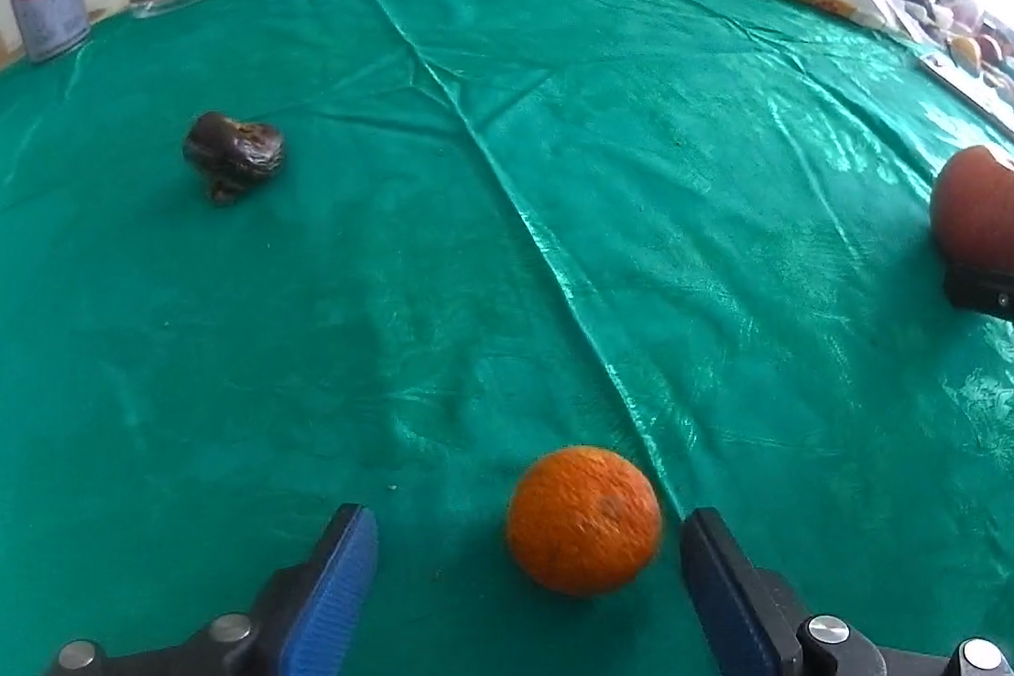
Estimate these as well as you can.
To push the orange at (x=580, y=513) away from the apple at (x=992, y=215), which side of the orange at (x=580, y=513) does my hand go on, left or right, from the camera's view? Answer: right
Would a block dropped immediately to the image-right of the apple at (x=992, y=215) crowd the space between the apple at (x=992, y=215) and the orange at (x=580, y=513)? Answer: no
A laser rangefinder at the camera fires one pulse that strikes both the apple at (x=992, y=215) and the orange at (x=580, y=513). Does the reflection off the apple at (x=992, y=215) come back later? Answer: yes
